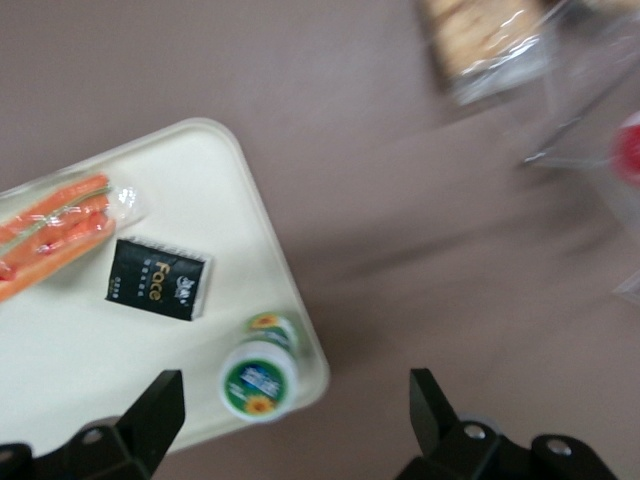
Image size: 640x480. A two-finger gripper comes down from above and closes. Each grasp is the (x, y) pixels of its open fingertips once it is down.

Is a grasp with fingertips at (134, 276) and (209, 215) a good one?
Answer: No

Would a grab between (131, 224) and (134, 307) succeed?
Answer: Yes

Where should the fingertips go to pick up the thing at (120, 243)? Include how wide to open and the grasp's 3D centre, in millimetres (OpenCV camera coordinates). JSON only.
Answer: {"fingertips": [[121, 231], [219, 262]], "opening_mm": 85, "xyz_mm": [-129, 5, 324]}

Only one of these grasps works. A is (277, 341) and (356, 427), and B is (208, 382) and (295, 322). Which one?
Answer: B

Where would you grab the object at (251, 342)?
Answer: [[208, 333], [298, 413]]

